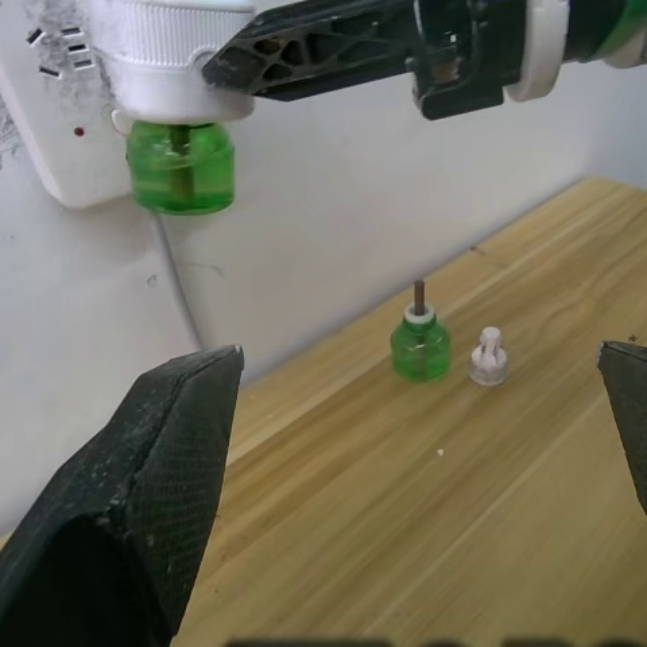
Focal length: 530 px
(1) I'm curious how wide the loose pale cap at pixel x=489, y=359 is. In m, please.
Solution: 0.025
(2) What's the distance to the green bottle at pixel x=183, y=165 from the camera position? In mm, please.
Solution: 203
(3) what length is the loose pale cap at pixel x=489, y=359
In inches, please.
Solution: 1.7
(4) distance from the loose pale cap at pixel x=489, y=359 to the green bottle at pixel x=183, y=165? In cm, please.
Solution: 24.2
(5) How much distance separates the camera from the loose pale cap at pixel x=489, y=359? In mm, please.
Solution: 371
